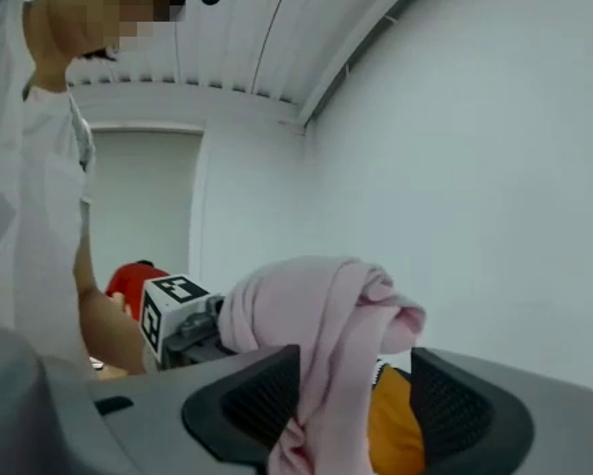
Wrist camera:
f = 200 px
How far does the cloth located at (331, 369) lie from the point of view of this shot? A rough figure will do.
approximately 6 inches

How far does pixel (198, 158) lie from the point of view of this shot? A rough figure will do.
approximately 69 inches

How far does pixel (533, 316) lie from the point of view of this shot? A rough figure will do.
approximately 11 inches

